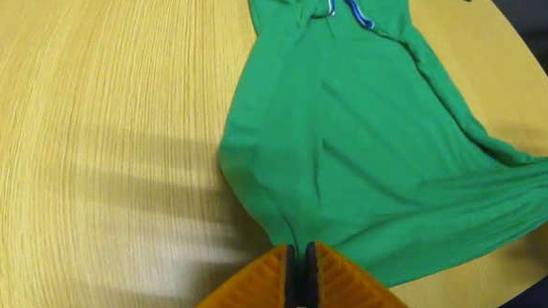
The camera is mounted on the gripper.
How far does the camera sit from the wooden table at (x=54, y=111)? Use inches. The estimated depth of the wooden table at (x=54, y=111) from the camera is 8.8 inches.
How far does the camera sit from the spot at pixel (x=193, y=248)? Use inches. The estimated depth of the spot at pixel (x=193, y=248) from the camera is 8.2 inches.
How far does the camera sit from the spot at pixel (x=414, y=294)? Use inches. The estimated depth of the spot at pixel (x=414, y=294) from the camera is 8.4 inches.
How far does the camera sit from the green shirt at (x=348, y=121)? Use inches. The estimated depth of the green shirt at (x=348, y=121) from the camera is 9.9 inches.
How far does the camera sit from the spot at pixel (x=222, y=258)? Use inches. The estimated depth of the spot at pixel (x=222, y=258) from the camera is 8.2 inches.
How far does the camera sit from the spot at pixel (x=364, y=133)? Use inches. The estimated depth of the spot at pixel (x=364, y=133) from the camera is 9.8 inches.
